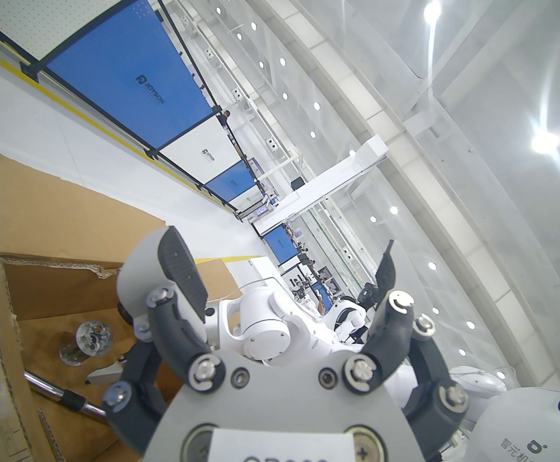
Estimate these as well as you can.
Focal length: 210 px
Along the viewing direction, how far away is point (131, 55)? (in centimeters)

167.3

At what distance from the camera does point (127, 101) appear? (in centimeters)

198.6

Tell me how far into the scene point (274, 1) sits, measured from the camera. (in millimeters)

7399

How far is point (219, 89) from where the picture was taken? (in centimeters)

839.2

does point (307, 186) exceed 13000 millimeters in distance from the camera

no

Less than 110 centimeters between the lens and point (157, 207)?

no

